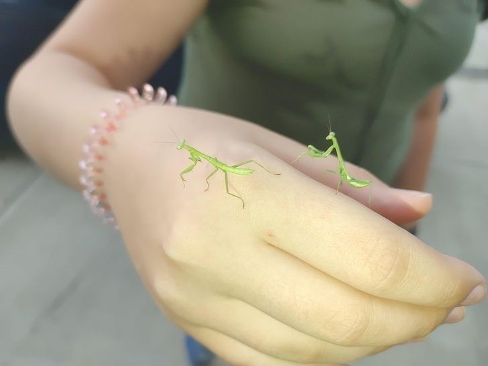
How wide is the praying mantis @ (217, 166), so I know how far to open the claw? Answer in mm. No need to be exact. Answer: Approximately 12 millimetres
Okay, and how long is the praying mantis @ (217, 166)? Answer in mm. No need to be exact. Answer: Approximately 43 millimetres
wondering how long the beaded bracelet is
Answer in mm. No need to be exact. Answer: Approximately 59 millimetres
